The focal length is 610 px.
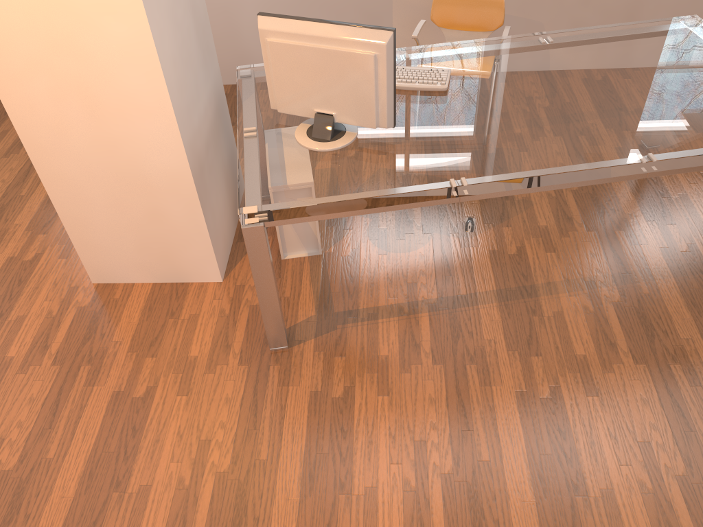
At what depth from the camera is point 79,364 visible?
8.41 feet

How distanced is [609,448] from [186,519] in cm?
150

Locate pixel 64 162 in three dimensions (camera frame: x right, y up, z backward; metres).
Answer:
(-1.14, 0.40, -2.42)

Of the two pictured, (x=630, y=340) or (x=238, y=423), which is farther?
(x=630, y=340)

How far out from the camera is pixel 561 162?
216 cm

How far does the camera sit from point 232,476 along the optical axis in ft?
7.12

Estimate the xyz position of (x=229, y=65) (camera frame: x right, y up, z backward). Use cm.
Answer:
(-83, 135, -416)

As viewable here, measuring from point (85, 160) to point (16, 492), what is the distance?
1.25 metres

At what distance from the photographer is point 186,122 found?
2376 mm

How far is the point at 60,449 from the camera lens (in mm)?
2280

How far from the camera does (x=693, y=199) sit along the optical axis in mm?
3128

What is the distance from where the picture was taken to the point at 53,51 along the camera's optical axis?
2.09 m

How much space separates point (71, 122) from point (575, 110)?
1.94 meters

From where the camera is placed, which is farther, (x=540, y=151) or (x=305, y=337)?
(x=305, y=337)

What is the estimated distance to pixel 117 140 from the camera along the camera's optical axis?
7.66 feet

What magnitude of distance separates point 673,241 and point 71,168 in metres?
2.72

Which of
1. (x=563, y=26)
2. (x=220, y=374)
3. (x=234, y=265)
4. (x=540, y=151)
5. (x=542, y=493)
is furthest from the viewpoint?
(x=563, y=26)

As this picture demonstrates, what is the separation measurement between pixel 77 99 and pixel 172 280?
3.15 feet

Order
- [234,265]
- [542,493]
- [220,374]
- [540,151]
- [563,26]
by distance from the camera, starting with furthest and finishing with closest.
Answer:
[563,26] > [234,265] > [220,374] > [540,151] > [542,493]

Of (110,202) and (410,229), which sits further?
(410,229)

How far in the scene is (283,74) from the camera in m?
2.26

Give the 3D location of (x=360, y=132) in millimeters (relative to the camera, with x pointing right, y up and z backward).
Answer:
(33, 510, -2363)

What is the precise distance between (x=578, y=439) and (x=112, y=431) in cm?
174
